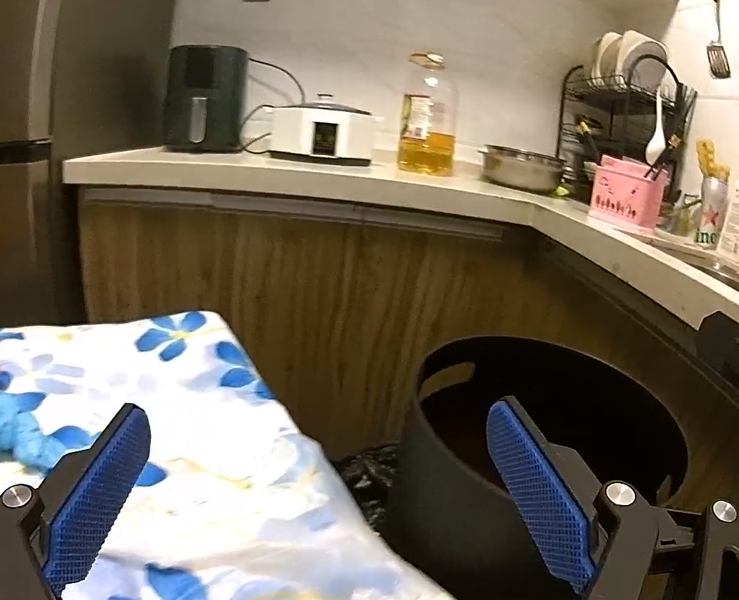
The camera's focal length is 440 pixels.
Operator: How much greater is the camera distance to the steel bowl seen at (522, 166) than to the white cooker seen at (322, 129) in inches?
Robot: 6.0 in
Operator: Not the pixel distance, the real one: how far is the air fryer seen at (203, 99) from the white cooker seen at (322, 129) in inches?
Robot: 12.6 in
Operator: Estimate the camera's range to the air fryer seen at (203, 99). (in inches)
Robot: 37.4 in
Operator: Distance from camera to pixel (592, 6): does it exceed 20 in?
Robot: yes
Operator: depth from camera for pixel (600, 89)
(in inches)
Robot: 41.6 in
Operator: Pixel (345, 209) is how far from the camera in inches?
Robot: 32.1 in
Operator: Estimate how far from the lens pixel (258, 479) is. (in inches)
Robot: 11.1 in
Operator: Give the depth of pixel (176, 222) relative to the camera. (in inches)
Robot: 31.3 in
